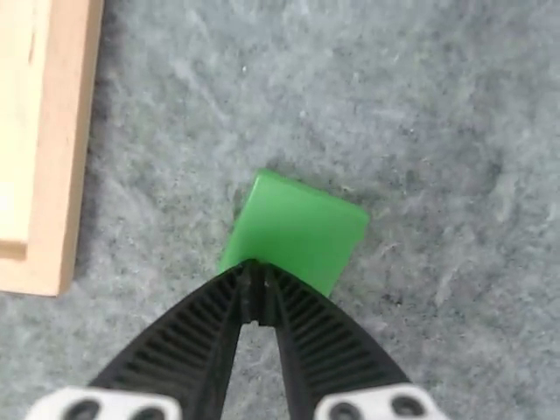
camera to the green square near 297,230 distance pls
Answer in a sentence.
The photo places the green square near 297,230 at a depth of 11.7 cm.
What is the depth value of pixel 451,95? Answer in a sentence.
Pixel 451,95 has a depth from the camera of 12.3 cm.
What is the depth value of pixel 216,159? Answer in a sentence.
Seen from the camera, pixel 216,159 lies at a depth of 11.9 cm.
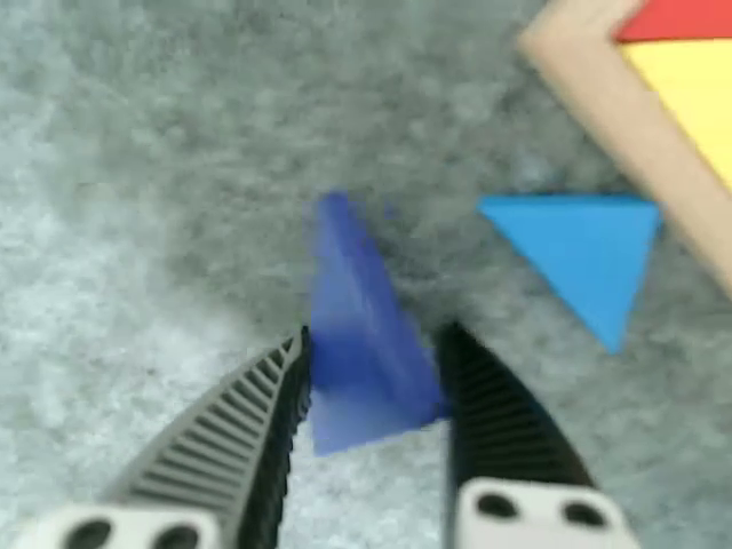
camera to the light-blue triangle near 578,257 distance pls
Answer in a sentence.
The photo places the light-blue triangle near 578,257 at a depth of 9.8 cm.
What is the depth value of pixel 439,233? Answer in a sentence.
Pixel 439,233 has a depth from the camera of 10.2 cm.
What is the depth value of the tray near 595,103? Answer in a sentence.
Seen from the camera, the tray near 595,103 lies at a depth of 8.6 cm.
